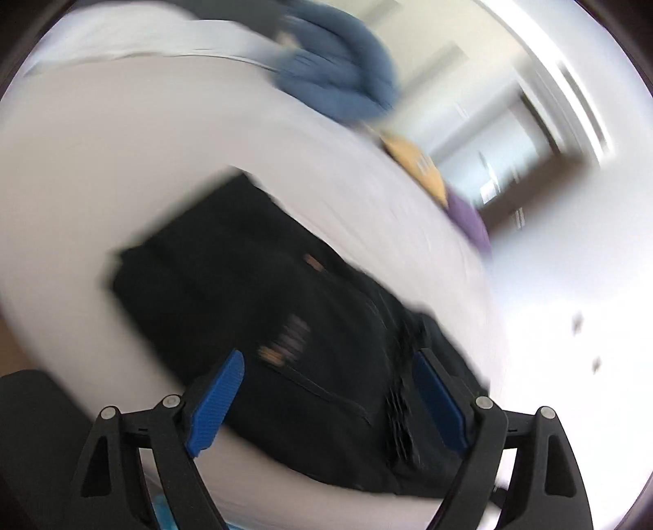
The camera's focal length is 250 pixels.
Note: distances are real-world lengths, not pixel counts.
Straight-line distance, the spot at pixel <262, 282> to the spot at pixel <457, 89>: 100 in.
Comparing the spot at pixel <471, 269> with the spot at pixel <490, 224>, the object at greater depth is the spot at pixel <490, 224>.
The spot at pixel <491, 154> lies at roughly 93 in from the camera.
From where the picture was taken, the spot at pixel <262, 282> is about 7 in away.
